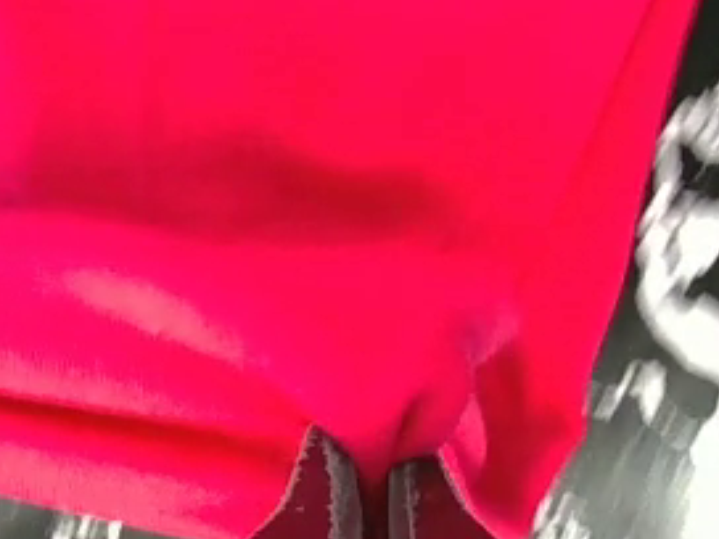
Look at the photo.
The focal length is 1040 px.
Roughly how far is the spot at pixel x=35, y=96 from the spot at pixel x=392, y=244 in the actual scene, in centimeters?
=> 11.7
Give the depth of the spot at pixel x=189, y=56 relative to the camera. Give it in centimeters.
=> 29.8
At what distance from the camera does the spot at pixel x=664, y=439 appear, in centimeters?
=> 28.0
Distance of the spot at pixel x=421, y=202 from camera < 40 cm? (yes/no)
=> yes
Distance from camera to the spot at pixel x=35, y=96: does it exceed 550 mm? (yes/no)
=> no
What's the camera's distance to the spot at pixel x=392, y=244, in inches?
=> 11.1
